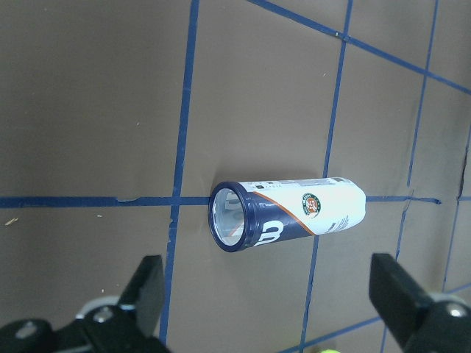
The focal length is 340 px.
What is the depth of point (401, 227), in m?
0.671
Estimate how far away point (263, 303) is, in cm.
48.1
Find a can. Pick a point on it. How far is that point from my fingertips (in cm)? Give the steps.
Where the fingertips would meet: pixel (266, 258), depth ~ 15.9 cm
Can: pixel (252, 213), depth ~ 35.2 cm
Ahead = object depth - fingertip depth = 35.2 - 15.9 = 19.3 cm
Right of the fingertips ~ 0.0 cm
Down from the fingertips ~ 0.1 cm
Total distance = sqrt(ahead**2 + right**2 + down**2) = sqrt(19.3**2 + 0.0**2 + 0.1**2) = 19.3 cm
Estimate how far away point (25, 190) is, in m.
0.296
